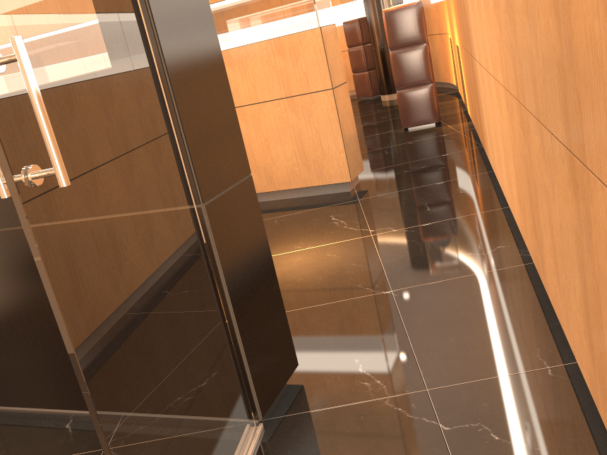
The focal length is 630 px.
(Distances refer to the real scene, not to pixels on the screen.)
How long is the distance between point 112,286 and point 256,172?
4.36 metres

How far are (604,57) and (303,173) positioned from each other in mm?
4479

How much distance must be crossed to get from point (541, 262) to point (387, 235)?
155 centimetres

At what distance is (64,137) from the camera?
4.82ft

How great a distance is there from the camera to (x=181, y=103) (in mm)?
2096

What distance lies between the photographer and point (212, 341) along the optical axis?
2.14 m

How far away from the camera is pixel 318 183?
5699 millimetres

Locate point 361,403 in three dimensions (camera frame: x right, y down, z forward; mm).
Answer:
(226, 695, 2476)

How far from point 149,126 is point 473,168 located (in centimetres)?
407

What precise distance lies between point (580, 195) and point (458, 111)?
276 inches

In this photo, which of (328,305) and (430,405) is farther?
(328,305)

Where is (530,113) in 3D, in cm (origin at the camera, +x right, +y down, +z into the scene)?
(89, -45, 247)

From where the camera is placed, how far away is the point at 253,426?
2394 mm

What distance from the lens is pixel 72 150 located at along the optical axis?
4.90ft

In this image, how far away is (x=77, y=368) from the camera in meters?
1.40

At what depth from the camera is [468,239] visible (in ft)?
12.8

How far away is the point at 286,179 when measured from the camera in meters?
5.80

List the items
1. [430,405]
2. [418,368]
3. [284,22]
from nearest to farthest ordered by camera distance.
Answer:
[430,405], [418,368], [284,22]

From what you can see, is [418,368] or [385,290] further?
[385,290]

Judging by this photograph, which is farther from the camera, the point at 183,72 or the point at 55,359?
the point at 55,359

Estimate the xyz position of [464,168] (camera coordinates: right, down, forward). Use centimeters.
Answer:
(142, -52, 555)

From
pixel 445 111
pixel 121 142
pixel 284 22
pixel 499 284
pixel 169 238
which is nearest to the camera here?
pixel 121 142

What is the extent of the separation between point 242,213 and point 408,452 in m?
1.05
